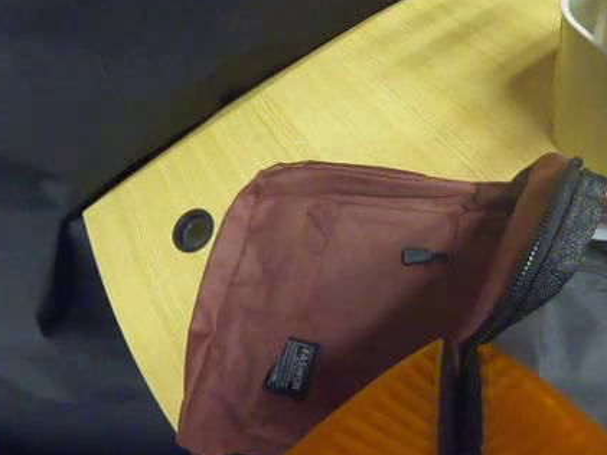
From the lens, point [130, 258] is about 48 cm away.
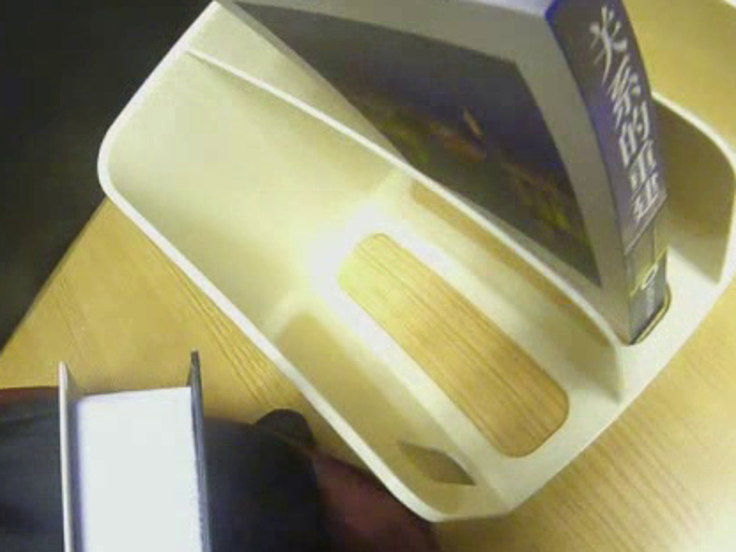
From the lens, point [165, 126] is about 26 cm away.
